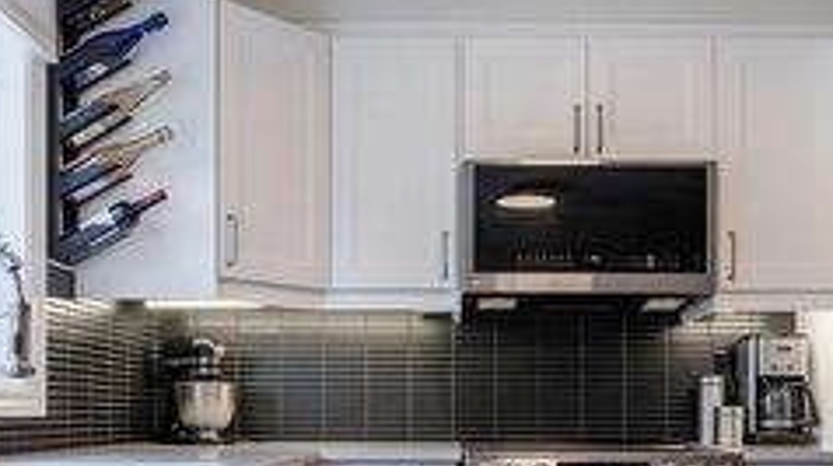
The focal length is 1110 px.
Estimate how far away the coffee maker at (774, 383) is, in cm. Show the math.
Edges: (774, 335), (774, 444)
True size ≈ 33.9 cm
Apparent size = 444 − 335 = 109 px
Distance = focal length × true size ÷ apparent size = 1110 × 33.9 ÷ 109 = 345.2 cm
